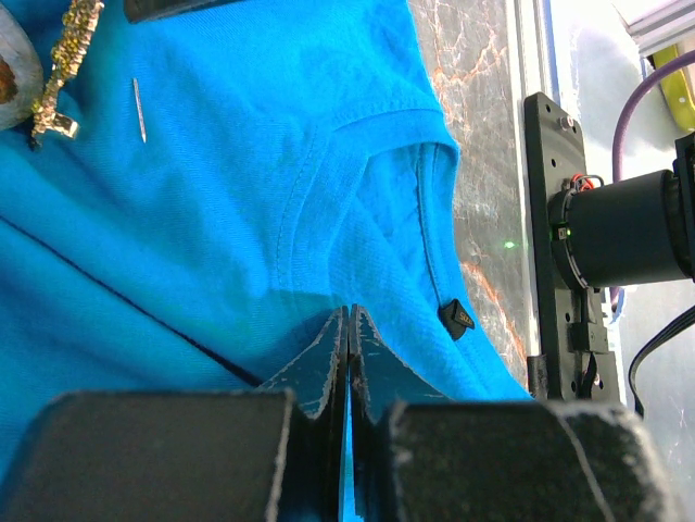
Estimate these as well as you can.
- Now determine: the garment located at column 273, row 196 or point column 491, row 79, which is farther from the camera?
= point column 491, row 79
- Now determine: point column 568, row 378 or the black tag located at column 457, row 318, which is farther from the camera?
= point column 568, row 378
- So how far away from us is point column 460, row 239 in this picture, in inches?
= 8.4
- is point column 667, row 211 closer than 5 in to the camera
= No.
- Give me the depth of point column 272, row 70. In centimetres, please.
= 14.7
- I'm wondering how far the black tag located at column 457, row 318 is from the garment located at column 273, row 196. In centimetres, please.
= 9.5
